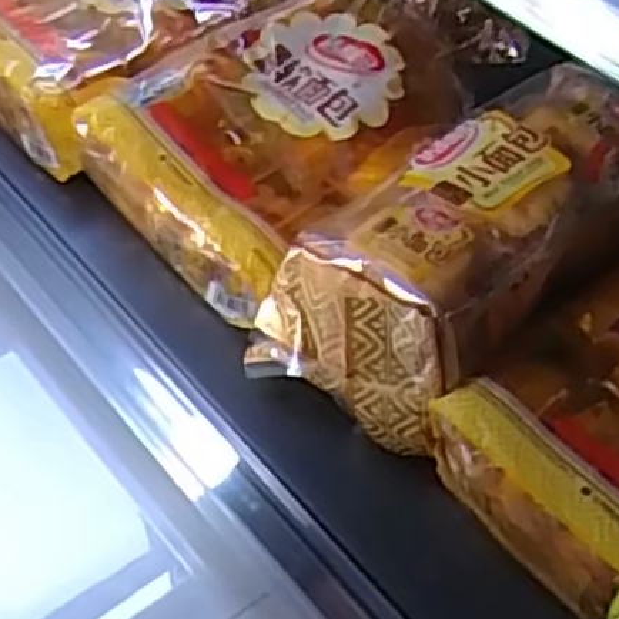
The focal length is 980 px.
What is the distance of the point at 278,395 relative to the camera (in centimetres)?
55.0

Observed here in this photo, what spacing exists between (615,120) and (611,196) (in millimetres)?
54

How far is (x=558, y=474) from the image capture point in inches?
17.86

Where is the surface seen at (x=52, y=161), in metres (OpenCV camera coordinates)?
(-0.167, -0.096, 0.634)

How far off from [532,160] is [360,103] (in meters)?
0.111

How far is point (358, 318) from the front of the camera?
1.602ft

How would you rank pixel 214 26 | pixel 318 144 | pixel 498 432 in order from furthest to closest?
pixel 214 26, pixel 318 144, pixel 498 432

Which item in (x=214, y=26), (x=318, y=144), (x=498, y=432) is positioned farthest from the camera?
(x=214, y=26)

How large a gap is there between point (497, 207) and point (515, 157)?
0.039 metres

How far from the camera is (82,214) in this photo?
63.5 cm

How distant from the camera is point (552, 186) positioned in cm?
50.9

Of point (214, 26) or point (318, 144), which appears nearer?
point (318, 144)

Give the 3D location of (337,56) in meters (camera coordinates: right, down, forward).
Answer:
(0.017, -0.154, 0.599)

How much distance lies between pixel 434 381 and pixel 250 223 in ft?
0.441

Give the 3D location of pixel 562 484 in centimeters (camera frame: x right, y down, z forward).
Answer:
(11.5, 7.9, 45.2)

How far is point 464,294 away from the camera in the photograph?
480 mm

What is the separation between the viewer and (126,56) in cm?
63.2

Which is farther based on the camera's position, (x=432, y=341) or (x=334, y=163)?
(x=334, y=163)

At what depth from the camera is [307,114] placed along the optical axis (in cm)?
57.7

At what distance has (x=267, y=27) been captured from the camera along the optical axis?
24.30 inches

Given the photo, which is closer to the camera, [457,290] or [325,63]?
[457,290]

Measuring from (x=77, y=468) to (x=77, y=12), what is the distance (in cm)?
31.3

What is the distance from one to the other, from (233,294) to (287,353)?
0.188 ft
